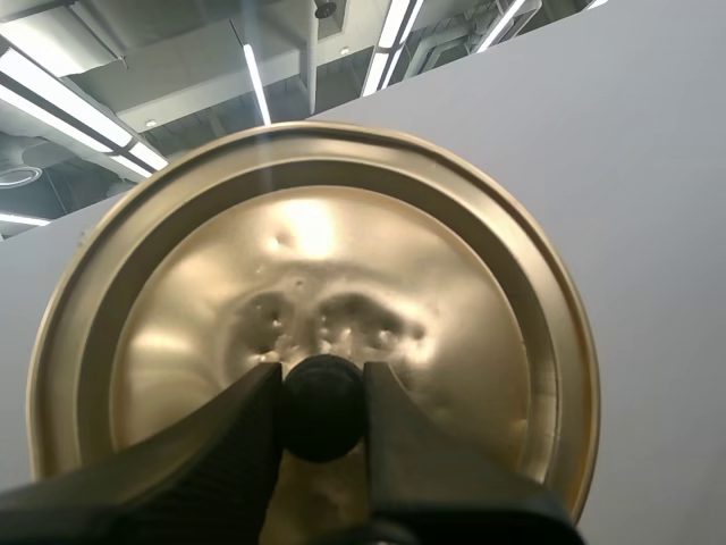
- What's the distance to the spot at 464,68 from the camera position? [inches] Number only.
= 8.9
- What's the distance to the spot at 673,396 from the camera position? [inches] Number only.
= 8.1
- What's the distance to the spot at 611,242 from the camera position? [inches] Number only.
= 8.6
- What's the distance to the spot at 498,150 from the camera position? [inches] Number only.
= 8.7
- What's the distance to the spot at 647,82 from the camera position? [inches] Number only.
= 9.2
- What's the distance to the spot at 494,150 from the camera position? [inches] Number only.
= 8.7
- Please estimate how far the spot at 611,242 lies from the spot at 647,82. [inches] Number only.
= 3.7
